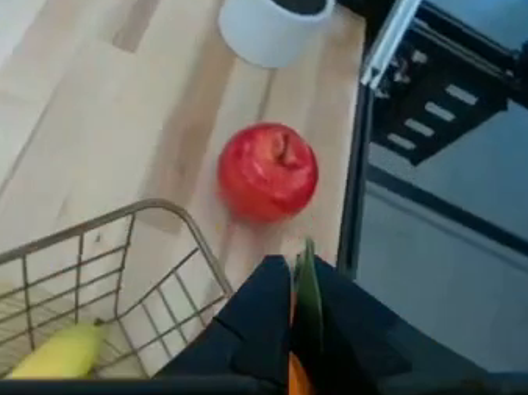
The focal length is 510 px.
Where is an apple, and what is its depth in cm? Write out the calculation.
Pixel: (266, 163)
Endpoints: (217, 173), (317, 173)
Size in the image = 317 - 217 = 100 px
Actual size ≈ 7.8 cm
Distance = focal length * actual size / size in the image = 510 * 7.8 / 100 = 39.8 cm
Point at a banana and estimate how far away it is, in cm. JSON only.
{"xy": [61, 359], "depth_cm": 29.5}
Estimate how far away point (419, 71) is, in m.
0.672
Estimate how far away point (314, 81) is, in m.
0.541
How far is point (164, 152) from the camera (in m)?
0.428
